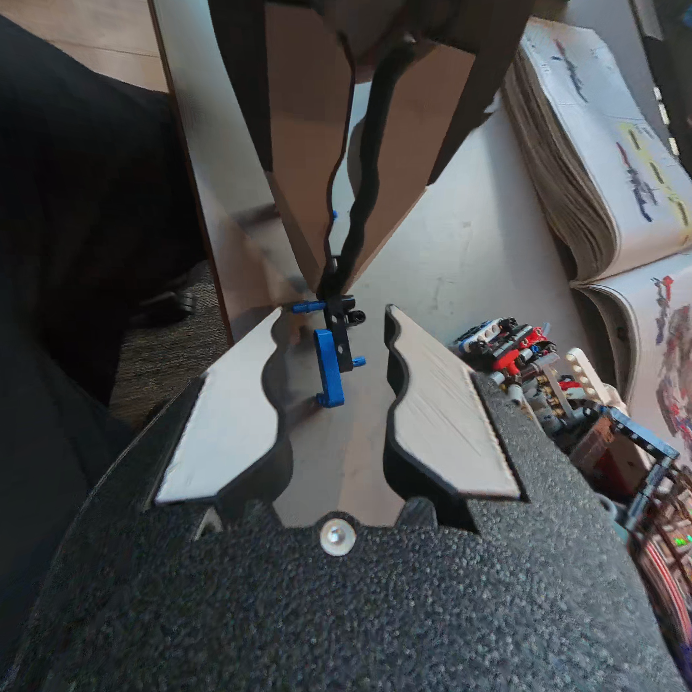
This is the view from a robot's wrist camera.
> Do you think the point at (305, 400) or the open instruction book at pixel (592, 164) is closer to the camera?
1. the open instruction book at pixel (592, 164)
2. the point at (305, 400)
2.
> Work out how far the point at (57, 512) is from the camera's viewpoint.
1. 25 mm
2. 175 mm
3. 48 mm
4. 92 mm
2.
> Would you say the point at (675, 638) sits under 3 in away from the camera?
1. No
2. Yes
1.
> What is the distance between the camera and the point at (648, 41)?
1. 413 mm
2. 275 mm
1.
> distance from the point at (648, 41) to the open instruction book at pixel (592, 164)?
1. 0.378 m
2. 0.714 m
1.
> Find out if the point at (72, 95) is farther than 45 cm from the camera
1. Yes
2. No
2.
